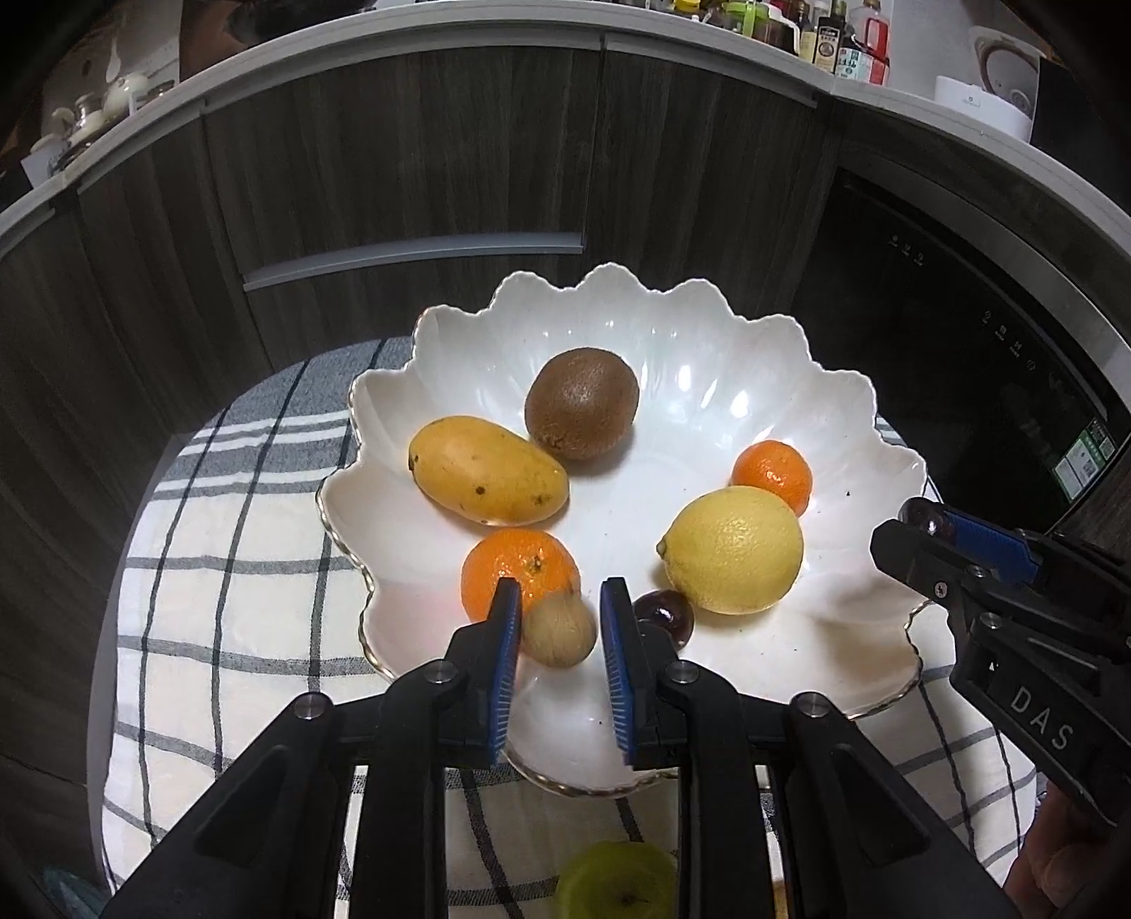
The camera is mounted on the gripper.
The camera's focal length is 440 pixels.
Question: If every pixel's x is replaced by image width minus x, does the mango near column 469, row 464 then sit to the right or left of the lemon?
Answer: right

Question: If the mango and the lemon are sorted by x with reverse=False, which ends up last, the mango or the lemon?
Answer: the lemon

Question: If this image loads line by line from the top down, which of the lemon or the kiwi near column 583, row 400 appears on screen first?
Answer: the kiwi

